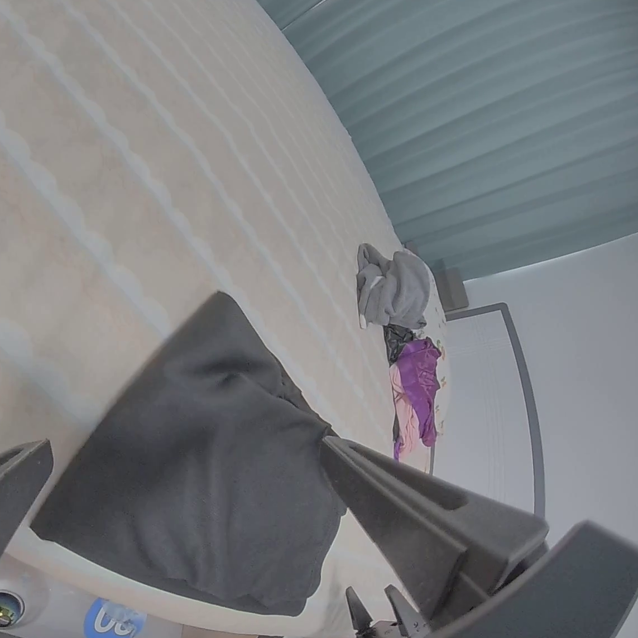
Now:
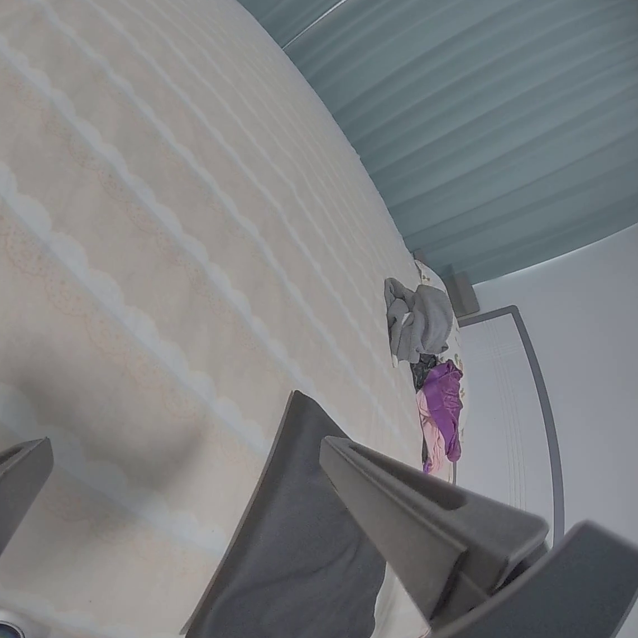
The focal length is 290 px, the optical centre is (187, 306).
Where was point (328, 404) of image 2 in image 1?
[264, 325]
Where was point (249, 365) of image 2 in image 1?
[160, 248]
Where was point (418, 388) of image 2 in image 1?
[392, 361]
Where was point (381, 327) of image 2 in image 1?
[350, 288]
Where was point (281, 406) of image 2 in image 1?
[197, 300]
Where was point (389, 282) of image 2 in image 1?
[364, 247]
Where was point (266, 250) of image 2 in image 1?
[203, 162]
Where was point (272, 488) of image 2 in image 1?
[170, 375]
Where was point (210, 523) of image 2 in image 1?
[84, 388]
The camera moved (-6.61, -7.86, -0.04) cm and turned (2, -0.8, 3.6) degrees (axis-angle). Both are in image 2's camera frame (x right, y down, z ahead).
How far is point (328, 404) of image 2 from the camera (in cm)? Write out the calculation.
Match in image 1: (264, 325)
Lens distortion: too large to triangulate
Estimated depth ≈ 27.4 cm
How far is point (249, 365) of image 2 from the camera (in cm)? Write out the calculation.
Match in image 1: (160, 248)
Lens distortion: small
With the camera's turn undone = (160, 248) rotated by (-2, 0.8, -3.6) degrees = (161, 260)
Parallax in y = 260 − 365 = -105 px
Pixels from centre = 260 − 306 = -46 px
Depth = (focal length × move down − pixels from centre × move ahead) ÷ parallax = (290 × (-7.86) − (-46) × (-0.04)) ÷ (-105) = (-2279.4 − 1.84) ÷ (-105) = -2281.24 ÷ (-105) = 21.7 cm
